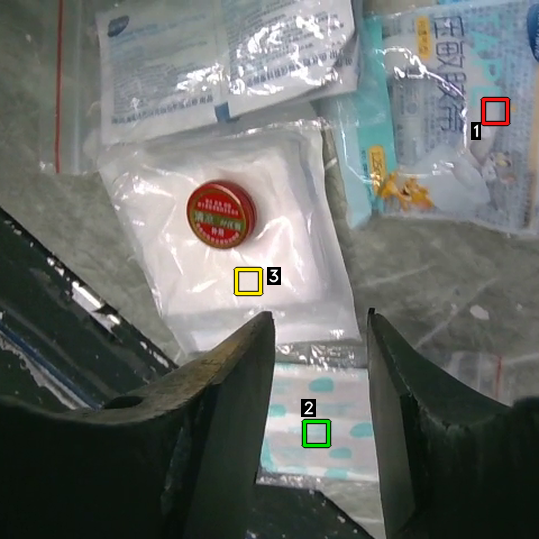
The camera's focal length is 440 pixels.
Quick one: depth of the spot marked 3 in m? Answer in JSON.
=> {"answer_m": 0.174}
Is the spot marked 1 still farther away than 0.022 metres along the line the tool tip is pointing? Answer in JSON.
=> {"answer": true}
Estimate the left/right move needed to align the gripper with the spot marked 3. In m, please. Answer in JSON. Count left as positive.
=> {"left_m": 0.029}
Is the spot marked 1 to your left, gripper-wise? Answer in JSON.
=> {"answer": false}
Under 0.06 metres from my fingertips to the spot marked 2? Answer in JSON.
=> {"answer": false}
